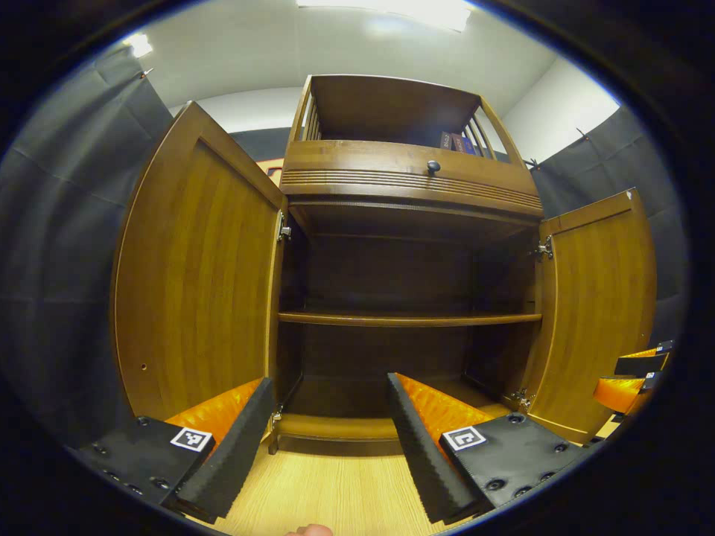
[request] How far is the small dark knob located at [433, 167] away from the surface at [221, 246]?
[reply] Roughly 39.7 cm in a straight line.
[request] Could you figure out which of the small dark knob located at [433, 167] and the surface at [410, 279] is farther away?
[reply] The surface at [410, 279].
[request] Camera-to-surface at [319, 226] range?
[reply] I'd say 58.4 cm.
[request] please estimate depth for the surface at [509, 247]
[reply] Somewhere near 54.7 cm.
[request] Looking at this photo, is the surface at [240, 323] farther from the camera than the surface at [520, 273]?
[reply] Nope.
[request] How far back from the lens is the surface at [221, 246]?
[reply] Roughly 23.1 cm.
